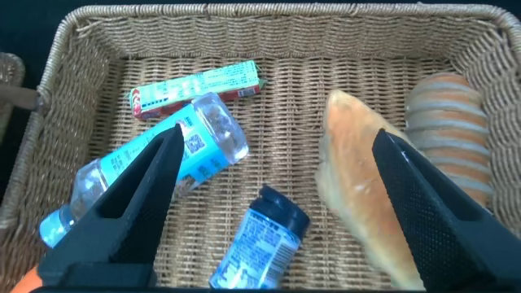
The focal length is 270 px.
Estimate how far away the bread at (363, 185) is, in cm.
20.1
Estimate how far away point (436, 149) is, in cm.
21.2
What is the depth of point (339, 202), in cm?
20.1
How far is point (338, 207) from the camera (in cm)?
20.2
